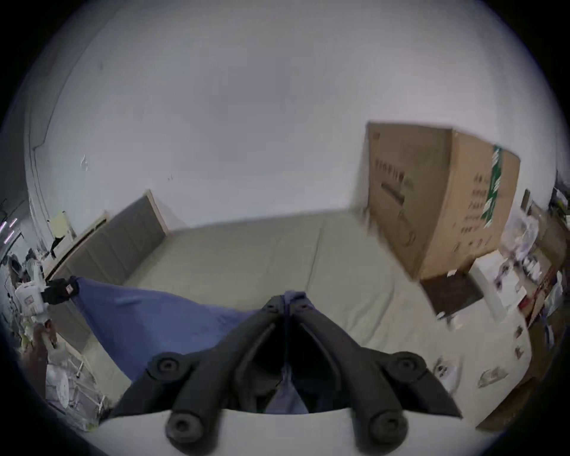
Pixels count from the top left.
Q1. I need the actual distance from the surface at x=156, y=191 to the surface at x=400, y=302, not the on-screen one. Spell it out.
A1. One hundred fifty-six centimetres.

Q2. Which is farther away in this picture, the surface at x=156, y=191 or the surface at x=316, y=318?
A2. The surface at x=156, y=191.

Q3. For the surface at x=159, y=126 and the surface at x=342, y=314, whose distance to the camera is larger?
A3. The surface at x=159, y=126.

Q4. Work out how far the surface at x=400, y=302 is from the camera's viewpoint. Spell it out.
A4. Forty-two centimetres.

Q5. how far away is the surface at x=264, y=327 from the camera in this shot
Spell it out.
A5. Seven centimetres.

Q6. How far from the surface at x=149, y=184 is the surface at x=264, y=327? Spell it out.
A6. One hundred forty-four centimetres.

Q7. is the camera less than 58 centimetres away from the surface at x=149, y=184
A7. No.

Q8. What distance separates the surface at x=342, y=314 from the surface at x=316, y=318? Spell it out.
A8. Forty-four centimetres.

